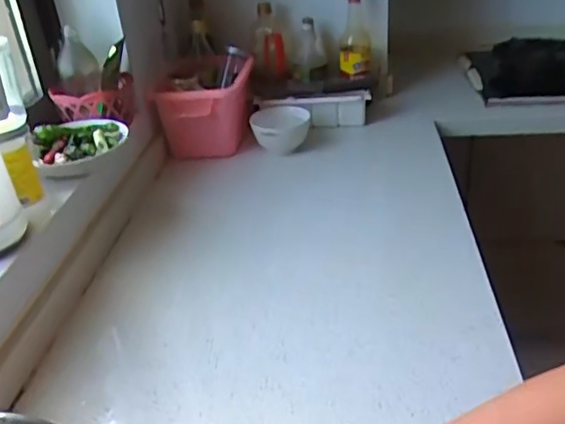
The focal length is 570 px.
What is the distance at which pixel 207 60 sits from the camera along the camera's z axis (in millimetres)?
1204

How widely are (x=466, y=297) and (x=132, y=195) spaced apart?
560mm

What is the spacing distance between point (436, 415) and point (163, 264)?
0.495 meters

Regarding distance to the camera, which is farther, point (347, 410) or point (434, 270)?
point (434, 270)

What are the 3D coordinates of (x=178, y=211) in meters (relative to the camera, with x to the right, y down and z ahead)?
(-0.183, -0.001, 0.996)

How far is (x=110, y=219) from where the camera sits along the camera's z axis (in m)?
0.915

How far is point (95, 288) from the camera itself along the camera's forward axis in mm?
852

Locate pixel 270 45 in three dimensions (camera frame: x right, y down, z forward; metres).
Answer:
(-0.026, -0.377, 1.278)

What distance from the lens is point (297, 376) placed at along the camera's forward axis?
66.5 centimetres

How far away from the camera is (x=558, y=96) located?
133.1 cm

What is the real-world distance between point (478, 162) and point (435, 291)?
0.660 metres

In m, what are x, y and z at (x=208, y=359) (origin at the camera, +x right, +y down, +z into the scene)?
(-0.092, 0.183, 0.701)

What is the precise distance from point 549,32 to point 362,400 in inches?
55.25

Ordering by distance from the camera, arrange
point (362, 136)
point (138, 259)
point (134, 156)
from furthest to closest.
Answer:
point (362, 136)
point (134, 156)
point (138, 259)

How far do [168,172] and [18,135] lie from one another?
329 millimetres

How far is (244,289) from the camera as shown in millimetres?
830

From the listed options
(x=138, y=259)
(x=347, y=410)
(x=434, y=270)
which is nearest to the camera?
(x=347, y=410)

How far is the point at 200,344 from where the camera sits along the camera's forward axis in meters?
0.720

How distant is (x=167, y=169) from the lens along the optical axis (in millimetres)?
1067

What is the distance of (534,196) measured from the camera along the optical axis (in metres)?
1.358

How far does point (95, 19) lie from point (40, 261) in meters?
0.465

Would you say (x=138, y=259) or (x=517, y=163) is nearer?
(x=138, y=259)

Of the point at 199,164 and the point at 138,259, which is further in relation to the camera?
the point at 199,164
